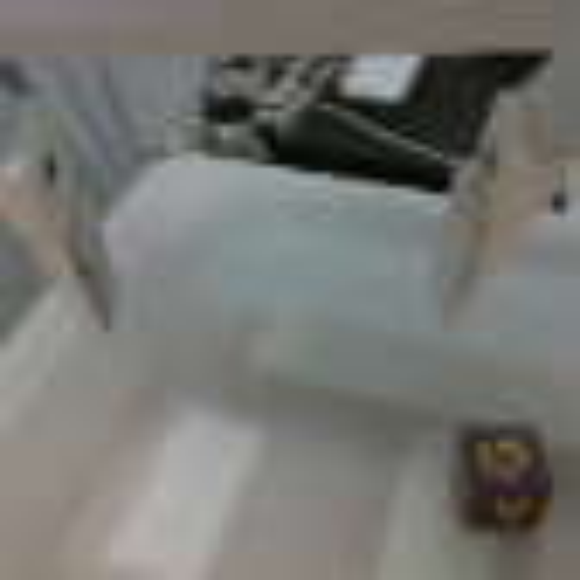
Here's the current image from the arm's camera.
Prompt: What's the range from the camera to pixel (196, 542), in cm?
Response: It's roughly 34.9cm from the lens.

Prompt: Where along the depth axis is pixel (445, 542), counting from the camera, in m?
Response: The camera is 0.345m from pixel (445, 542).

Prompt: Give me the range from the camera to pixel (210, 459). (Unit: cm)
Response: Depth: 38.0cm.

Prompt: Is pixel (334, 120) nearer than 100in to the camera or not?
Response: Yes

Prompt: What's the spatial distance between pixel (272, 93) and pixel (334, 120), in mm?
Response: About 113mm, straight-line.

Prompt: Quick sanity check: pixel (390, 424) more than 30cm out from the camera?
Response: Yes

